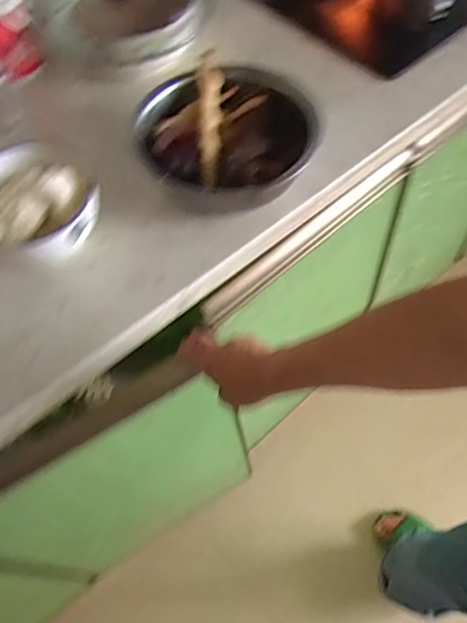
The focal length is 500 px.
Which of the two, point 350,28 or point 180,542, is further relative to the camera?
point 180,542

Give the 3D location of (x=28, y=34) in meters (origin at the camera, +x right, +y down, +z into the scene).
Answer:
(-0.283, -0.382, 0.732)

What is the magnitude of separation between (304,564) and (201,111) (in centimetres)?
95.8

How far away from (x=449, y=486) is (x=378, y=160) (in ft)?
2.648

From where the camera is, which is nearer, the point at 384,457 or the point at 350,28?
the point at 350,28

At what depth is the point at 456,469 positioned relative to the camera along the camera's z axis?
1096 mm

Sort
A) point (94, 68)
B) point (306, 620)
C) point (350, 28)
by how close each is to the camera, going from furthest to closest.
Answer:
point (306, 620), point (350, 28), point (94, 68)

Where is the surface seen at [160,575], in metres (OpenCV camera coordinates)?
(-0.163, 0.588, 1.097)

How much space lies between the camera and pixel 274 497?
1123mm

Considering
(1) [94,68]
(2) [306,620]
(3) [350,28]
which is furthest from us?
(2) [306,620]

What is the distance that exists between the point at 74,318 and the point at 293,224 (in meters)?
0.286

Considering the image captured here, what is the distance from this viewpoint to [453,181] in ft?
2.992

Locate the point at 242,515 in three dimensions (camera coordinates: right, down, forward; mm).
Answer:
(20, 466, 1115)

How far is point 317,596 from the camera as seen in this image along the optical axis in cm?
106.6

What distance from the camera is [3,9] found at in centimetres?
69.7

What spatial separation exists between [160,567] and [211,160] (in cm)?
90.8

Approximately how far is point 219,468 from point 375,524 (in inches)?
14.87

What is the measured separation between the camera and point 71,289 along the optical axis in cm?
57.0

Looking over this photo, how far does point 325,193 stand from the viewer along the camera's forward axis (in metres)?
0.632

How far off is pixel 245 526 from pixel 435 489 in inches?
17.59

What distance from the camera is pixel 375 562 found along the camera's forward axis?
3.557 ft

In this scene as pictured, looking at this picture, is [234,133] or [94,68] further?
[94,68]

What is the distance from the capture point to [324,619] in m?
1.044
